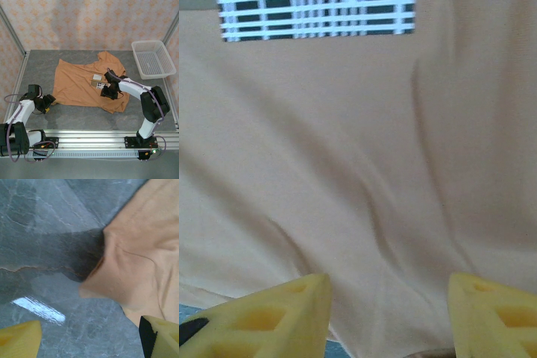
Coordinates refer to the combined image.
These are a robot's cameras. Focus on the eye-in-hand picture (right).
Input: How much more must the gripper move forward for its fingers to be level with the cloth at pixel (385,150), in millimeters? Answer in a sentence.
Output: Looking down the gripper's axis, the fingertips are behind the cloth at pixel (385,150) by 36 millimeters.
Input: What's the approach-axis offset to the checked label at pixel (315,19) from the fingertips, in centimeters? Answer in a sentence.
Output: In the pointing direction, the distance still to close between the jaws and the checked label at pixel (315,19) is 4.6 centimeters.
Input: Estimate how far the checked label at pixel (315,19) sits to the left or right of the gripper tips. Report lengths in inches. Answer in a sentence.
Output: Measured left/right from the fingertips, the checked label at pixel (315,19) sits 1.0 inches to the left.
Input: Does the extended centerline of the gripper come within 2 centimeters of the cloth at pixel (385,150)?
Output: Nope
